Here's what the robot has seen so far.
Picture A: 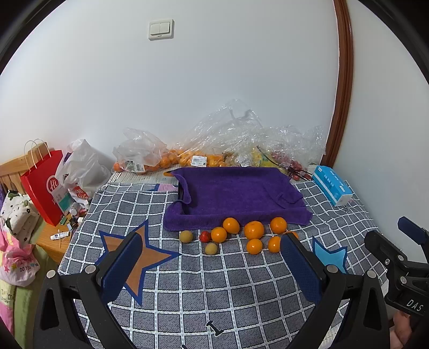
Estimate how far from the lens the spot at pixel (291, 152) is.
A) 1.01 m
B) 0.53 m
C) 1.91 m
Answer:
B
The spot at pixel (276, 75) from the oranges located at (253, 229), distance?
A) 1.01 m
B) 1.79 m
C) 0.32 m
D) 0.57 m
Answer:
D
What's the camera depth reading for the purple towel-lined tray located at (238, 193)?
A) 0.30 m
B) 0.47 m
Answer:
B
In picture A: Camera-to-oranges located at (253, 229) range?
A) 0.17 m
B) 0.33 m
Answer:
B
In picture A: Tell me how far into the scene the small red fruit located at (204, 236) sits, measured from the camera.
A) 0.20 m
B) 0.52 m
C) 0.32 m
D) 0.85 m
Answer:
C
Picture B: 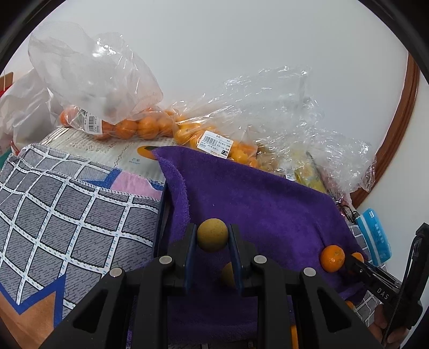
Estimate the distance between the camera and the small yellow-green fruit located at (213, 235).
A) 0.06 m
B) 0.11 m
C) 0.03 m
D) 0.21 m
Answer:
B
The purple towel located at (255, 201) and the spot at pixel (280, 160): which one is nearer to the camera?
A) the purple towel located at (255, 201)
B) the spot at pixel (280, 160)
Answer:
A
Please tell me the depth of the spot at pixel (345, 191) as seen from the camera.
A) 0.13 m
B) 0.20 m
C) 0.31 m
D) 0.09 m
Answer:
C
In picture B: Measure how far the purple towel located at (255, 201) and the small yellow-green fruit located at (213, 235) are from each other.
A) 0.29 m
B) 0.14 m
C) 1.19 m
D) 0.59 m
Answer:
B
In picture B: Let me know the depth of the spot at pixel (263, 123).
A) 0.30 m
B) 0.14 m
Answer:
A
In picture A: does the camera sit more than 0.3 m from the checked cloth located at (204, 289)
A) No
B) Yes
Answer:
A
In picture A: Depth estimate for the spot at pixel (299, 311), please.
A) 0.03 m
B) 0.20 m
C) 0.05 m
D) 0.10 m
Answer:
B
